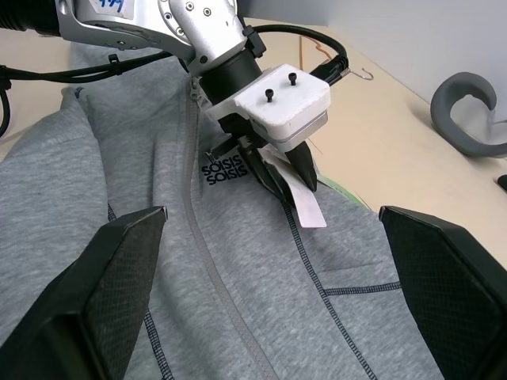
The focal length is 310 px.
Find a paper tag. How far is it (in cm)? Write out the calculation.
Pixel: (310, 215)
Edge pixels: (276, 155), (317, 227)
Size in the image = √((317 − 276)² + (227 − 155)²) = 83 px
Real size ≈ 7.5 cm
Depth = focal length × real size / size in the image = 310 × 7.5 / 83 = 28.0 cm
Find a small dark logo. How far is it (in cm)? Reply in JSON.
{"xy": [227, 169], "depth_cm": 29.2}
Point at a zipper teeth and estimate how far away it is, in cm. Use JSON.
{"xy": [250, 343], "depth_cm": 18.8}
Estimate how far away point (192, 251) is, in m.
0.23
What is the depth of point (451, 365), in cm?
6.7
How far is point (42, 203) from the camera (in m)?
0.19
